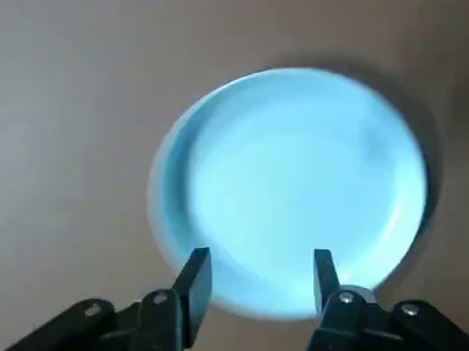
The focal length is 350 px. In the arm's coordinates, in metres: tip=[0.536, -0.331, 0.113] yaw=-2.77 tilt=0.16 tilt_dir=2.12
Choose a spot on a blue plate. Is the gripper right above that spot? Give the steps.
Blue plate: at (293, 161)
Where the gripper would land: (267, 176)
Gap right in the picture ≈ 0.018 m
Gap up in the picture ≈ 0.011 m
Picture right, in the arm's axes = (cos(yaw), sin(yaw)) = (cos(-2.77), sin(-2.77)) = (-0.932, -0.363)
Picture up, in the arm's axes = (-sin(yaw), cos(yaw)) = (0.363, -0.932)
Move = gap right · picture right + gap up · picture up = 0.018 · (-0.932, -0.363) + 0.011 · (0.363, -0.932) = (-0.013, -0.017) m
New position = tip + move = (0.536, -0.331) + (-0.013, -0.017) = (0.523, -0.348) m
Length of the move = √((-0.013)² + (-0.017)²) = 0.021 m
Lined up (within 0.02 m)? 0.021 ≥ 0.02, so no
